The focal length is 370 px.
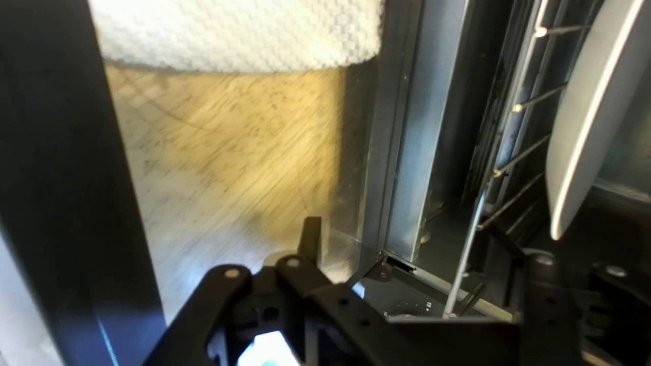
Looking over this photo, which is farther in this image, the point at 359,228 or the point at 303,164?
the point at 359,228

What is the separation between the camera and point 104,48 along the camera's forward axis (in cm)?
11.0

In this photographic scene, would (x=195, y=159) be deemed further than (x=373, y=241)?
No

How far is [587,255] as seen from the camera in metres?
0.268

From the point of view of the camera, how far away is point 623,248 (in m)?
0.275

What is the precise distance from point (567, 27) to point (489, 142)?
8.8cm

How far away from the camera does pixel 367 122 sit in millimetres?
228

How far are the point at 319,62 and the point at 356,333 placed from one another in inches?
4.76

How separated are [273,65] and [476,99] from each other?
17.4cm

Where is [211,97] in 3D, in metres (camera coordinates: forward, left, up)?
(0.152, 0.047, 0.036)

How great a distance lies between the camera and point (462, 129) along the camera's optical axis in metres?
0.270

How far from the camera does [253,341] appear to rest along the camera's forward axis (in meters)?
0.117

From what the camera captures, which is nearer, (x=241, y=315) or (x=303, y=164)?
(x=241, y=315)

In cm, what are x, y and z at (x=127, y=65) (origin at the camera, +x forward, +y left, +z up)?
(12.6, 6.7, 4.0)

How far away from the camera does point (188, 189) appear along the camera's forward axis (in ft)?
0.530

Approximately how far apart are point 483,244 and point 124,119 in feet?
0.475

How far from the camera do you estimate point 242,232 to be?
7.64 inches
